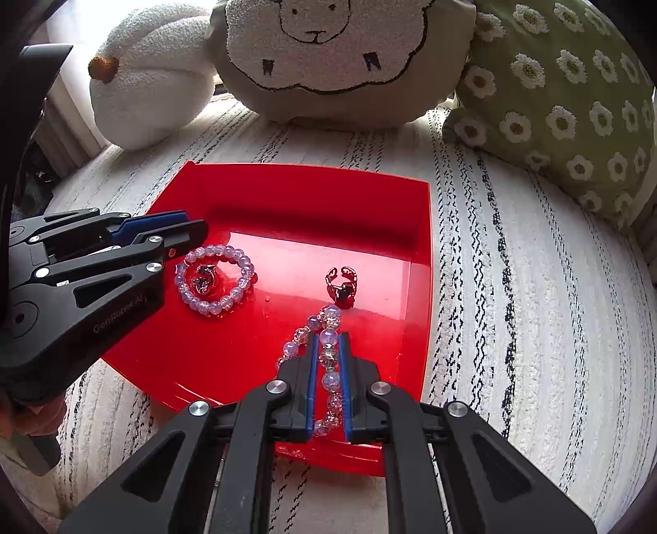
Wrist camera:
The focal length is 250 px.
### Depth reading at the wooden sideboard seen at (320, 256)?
No wooden sideboard in view, so I can't say.

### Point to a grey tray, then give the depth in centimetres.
No grey tray in view, so I can't say.

